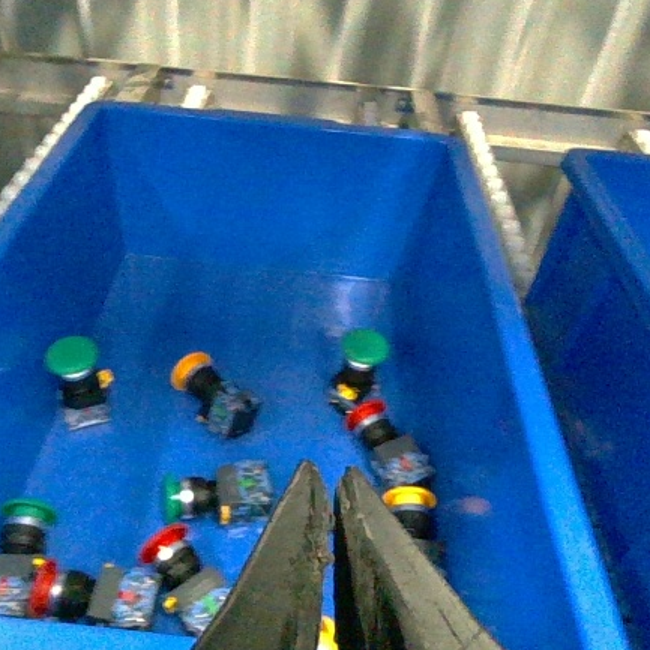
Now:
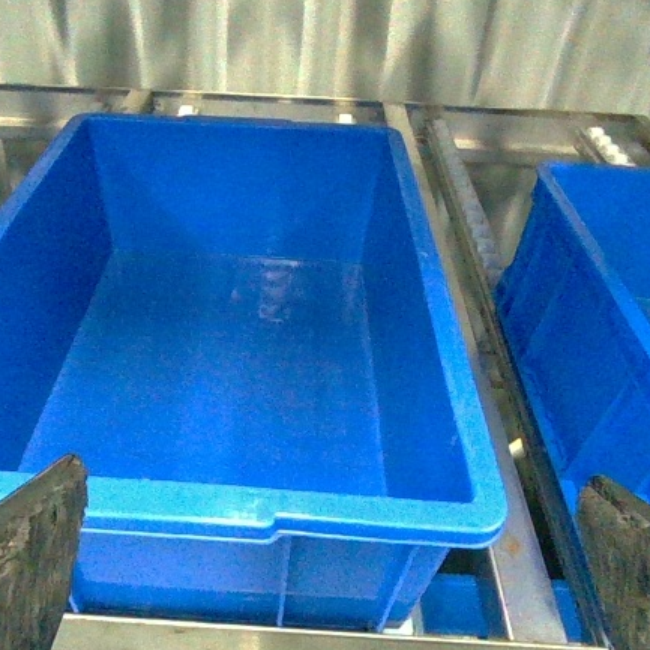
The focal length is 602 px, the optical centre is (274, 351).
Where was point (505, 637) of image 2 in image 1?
out of view
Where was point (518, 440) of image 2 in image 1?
hidden
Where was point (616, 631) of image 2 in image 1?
on the gripper
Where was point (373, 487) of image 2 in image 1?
hidden
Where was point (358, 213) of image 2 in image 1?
[395, 222]
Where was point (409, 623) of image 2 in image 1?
out of view
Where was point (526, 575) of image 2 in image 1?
out of view
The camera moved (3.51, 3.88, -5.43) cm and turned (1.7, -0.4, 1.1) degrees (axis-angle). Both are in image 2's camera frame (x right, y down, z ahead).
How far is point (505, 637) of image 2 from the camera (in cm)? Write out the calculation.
In image 1: out of view, so can't triangulate
Depth by eye ~ 38.7 cm
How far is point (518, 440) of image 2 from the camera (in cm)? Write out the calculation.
In image 1: hidden, so can't triangulate
Depth by eye ~ 51.8 cm
